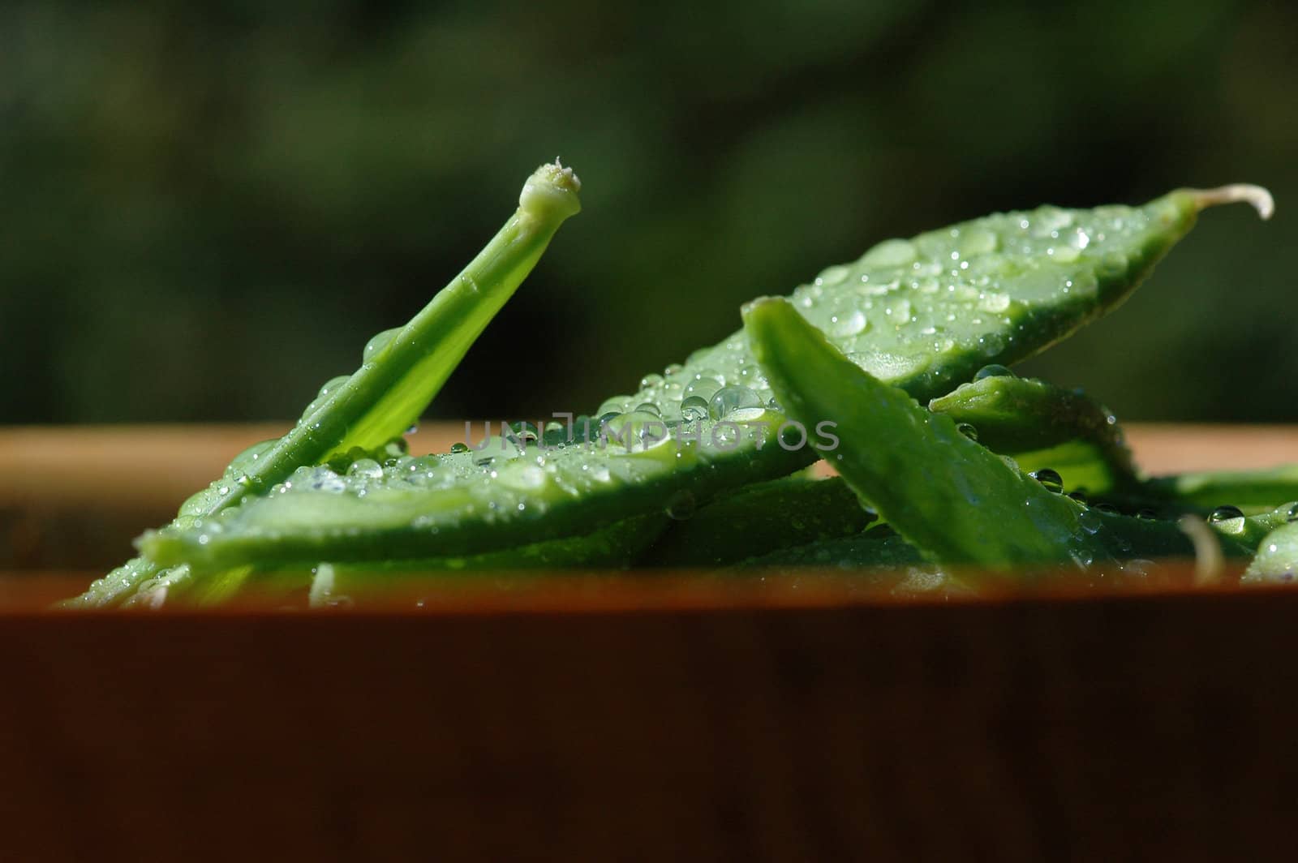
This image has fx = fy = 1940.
Q: If you measured from the camera, would the pea pod tip at (1236, 196) or the curved pea pod at (726, 389) be closer?
A: It looks like the curved pea pod is nearer.
Q: Give the 3D distance separating the curved pea pod at (726, 389) and the pea pod tip at (1236, 196).
A: Close to 44 millimeters.
Q: Tell me how far into the scene the spot at pixel (222, 686) sits, measured from the camera.
A: 87 millimeters from the camera.
Q: Give me the range from the camera to the spot at pixel (224, 548).
A: The spot at pixel (224, 548) sits about 96 millimeters away.
Q: Camera distance of the spot at pixel (857, 720)?
A: 89 millimeters, roughly.
Q: I want to know how far the spot at pixel (224, 548) is from the spot at pixel (857, 720).
A: I get 32 millimeters.
